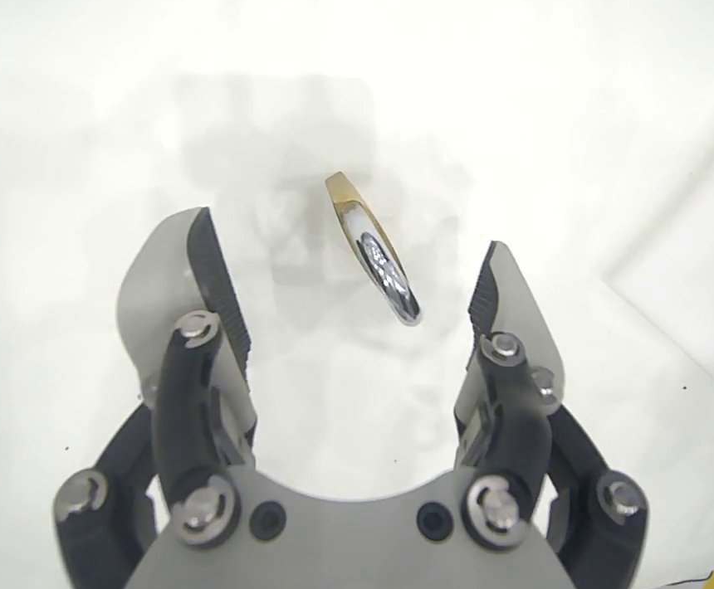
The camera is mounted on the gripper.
In the depth comparison of the surface at x=509, y=410 and the surface at x=183, y=42, the closer one is the surface at x=509, y=410.
distance from the surface at x=309, y=314 to the surface at x=356, y=121 is roughly 8.3 cm
The z-distance from the camera to the surface at x=640, y=94 is 14.7 cm.
